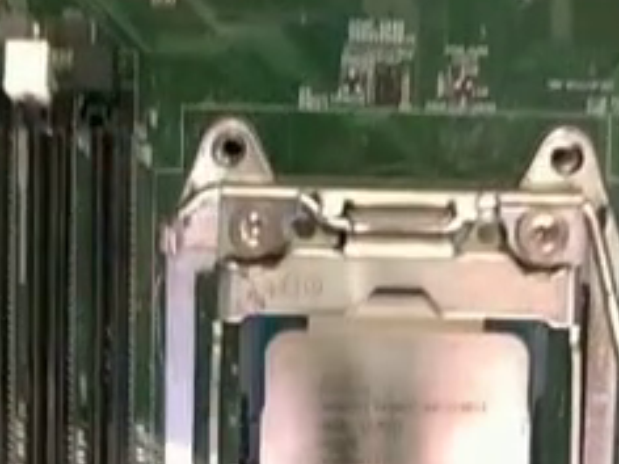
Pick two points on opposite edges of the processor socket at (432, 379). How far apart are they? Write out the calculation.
Real span ≈ 7.6 cm
Edges: (165, 376), (614, 382)
Span in pixels = √((614 − 165)² + (382 − 376)²) = 449 px
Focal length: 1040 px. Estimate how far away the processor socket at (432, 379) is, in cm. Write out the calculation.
Depth = focal length × real span ÷ span in pixels = 1040 × 7.6 ÷ 449 = 17.6 cm
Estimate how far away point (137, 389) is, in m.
0.176
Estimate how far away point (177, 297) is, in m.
0.174
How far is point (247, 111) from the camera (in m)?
0.175
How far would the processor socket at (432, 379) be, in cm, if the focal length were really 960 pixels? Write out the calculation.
Depth = focal length × real span ÷ span in pixels = 960 × 7.6 ÷ 449 = 16.2 cm
